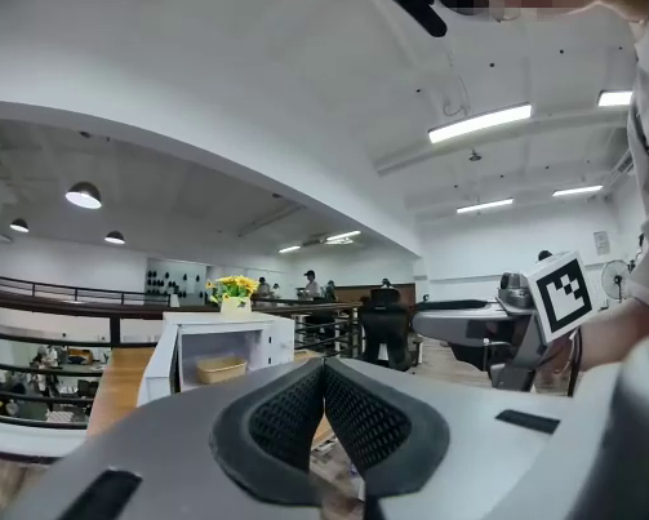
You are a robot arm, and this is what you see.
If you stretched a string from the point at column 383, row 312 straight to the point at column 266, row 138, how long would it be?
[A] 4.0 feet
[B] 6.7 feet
[B]
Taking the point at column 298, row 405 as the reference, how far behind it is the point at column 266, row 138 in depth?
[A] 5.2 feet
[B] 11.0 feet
[A]
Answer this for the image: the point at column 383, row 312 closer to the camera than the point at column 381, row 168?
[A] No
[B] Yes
[B]
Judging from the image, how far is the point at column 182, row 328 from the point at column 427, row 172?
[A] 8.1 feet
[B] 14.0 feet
[B]
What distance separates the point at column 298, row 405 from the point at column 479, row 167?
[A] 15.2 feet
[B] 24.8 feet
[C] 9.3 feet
[A]
